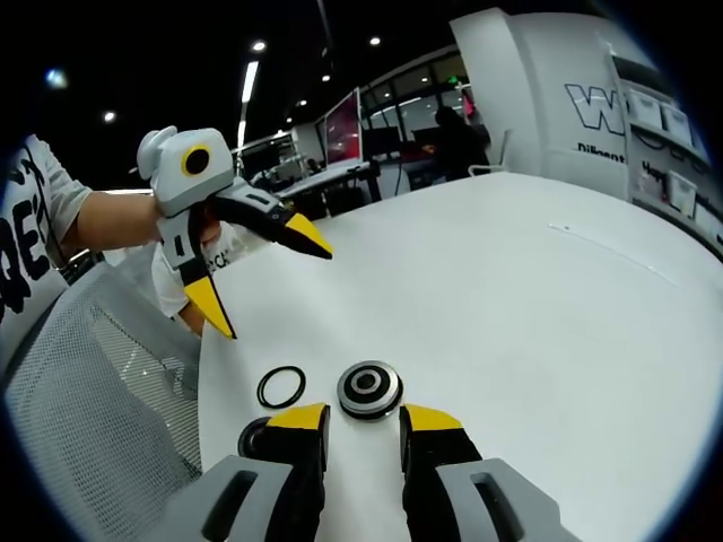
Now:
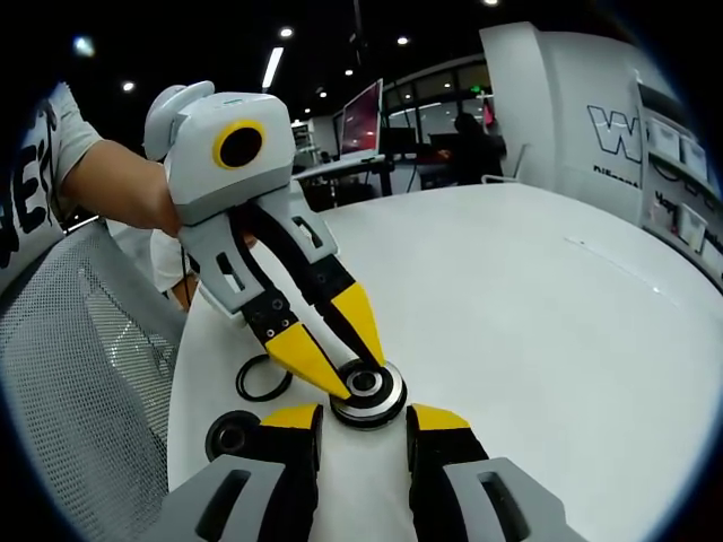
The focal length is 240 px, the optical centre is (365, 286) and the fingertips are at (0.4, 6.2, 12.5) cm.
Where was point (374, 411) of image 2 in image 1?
[378, 405]
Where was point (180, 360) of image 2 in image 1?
[201, 379]
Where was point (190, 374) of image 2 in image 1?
[213, 391]
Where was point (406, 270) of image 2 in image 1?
[398, 275]
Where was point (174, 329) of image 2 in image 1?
[190, 350]
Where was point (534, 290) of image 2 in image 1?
[521, 282]
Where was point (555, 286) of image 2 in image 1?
[541, 275]
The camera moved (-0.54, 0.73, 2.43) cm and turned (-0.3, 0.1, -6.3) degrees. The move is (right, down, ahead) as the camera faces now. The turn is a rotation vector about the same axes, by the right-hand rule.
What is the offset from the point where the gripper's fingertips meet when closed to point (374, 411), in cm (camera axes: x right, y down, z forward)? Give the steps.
Same point in image 1: (378, 405)
Lens distortion: too large to triangulate
Depth ≈ 10.8 cm
Right of the camera ≈ 0.5 cm
Down from the camera ≈ 6.3 cm
From the fingertips = (right, down, depth) - fingertips = (0.5, 6.3, 10.8) - (0.4, 6.2, 12.5) = (0.1, 0.1, -1.7) cm
Would the fingertips close on that exact spot? yes
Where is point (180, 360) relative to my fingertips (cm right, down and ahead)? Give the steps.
Same point in image 1: (201, 379)
Lens distortion: too large to triangulate
Depth ≈ 16.8 cm
Right of the camera ≈ -17.4 cm
Down from the camera ≈ 7.0 cm
From the fingertips = (right, down, depth) - fingertips = (-17.4, 7.0, 16.8) - (0.4, 6.2, 12.5) = (-17.8, 0.8, 4.3) cm
Would the fingertips close on that exact spot? no
